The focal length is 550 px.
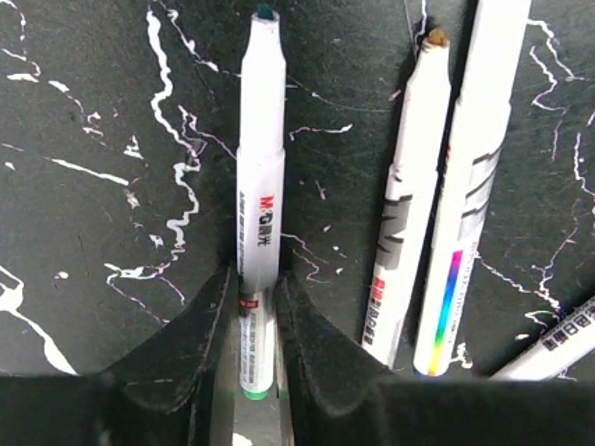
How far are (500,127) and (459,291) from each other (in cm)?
4.8

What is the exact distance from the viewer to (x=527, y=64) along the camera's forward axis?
0.104m

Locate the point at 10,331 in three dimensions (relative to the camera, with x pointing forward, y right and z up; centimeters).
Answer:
(16.7, -9.0, -3.4)

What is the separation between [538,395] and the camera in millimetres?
35

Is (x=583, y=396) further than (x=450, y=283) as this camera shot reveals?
No

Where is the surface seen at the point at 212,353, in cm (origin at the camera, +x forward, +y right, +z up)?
(8.5, -1.3, -2.0)

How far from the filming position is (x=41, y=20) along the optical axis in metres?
0.094

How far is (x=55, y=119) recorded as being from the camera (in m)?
0.110

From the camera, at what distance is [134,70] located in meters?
0.102

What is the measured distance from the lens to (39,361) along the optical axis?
0.591ft

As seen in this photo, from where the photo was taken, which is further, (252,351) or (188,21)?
(252,351)

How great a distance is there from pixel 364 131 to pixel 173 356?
60 millimetres

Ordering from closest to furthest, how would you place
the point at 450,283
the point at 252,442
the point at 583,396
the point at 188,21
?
the point at 583,396, the point at 188,21, the point at 450,283, the point at 252,442

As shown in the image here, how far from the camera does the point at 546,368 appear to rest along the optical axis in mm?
166

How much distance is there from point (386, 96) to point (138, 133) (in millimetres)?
52

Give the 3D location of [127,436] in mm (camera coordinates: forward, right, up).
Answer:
(42, -13, -16)

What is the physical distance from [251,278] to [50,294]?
62 millimetres

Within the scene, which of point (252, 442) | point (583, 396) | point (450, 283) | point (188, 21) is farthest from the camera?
point (252, 442)

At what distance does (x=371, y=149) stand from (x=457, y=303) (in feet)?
0.164

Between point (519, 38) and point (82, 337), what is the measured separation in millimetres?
147

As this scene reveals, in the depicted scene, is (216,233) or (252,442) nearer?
(216,233)

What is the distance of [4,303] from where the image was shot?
0.156 metres

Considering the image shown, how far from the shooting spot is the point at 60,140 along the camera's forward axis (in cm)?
11.4
